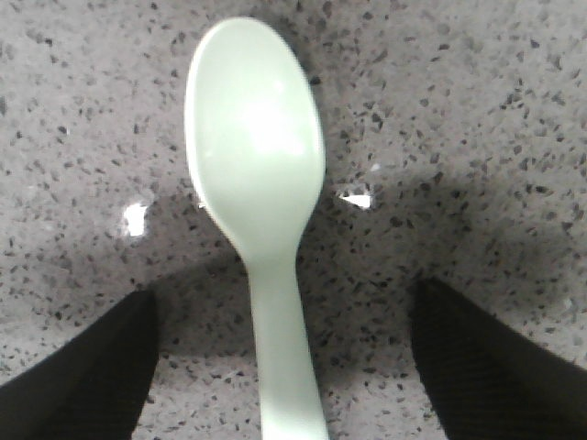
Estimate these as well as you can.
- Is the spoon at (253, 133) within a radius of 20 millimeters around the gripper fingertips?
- no
